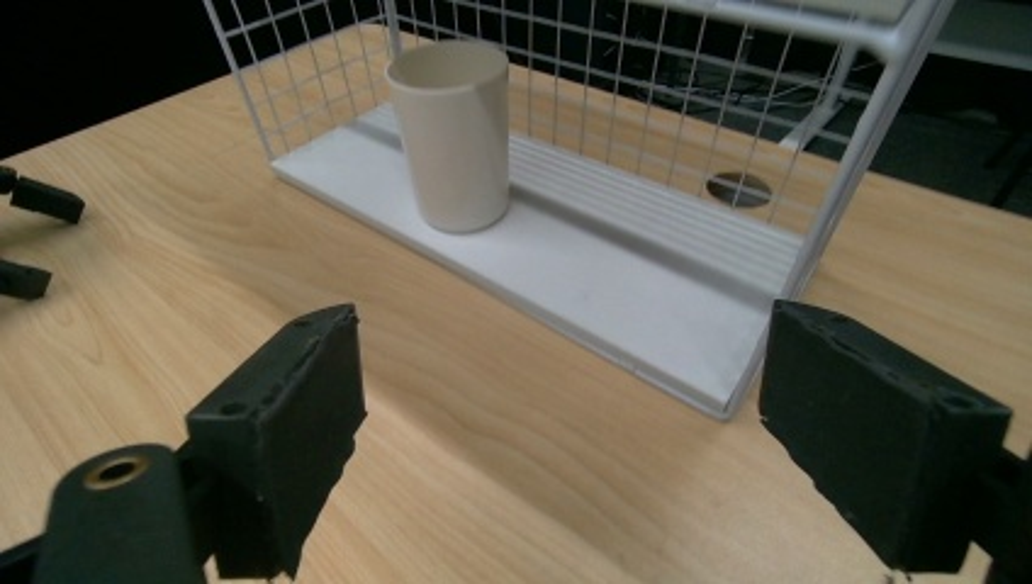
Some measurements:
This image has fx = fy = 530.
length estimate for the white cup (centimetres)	11.8
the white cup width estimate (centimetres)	6.2
